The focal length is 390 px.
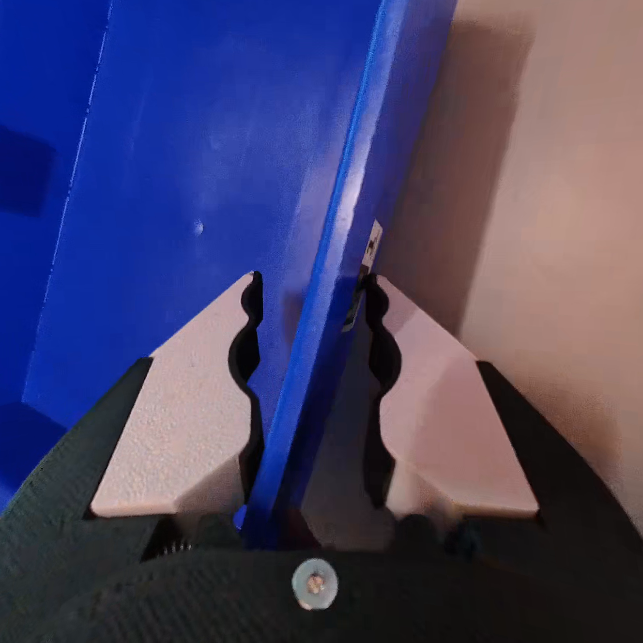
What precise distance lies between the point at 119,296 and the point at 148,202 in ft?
0.171

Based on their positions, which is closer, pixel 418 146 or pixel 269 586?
pixel 269 586

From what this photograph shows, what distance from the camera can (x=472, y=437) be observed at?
0.245 ft

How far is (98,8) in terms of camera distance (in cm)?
19.5

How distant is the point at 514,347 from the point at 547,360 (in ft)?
0.045

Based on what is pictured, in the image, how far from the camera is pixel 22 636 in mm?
48

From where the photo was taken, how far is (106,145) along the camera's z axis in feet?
0.673

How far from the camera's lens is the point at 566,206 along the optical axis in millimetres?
165

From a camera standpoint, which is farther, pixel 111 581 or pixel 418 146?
pixel 418 146

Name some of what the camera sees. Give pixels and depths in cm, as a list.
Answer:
- empty blue bin (177, 148): 19.2 cm

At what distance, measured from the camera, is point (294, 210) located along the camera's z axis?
175mm

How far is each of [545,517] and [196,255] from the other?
173mm

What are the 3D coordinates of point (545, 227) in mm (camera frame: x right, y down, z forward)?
(97, -41, 169)

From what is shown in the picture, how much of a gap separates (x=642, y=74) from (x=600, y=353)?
0.110 meters

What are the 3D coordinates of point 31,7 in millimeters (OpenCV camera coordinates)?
(-134, -146, 175)

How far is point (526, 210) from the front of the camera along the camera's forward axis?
0.564 ft

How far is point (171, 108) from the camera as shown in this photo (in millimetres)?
192
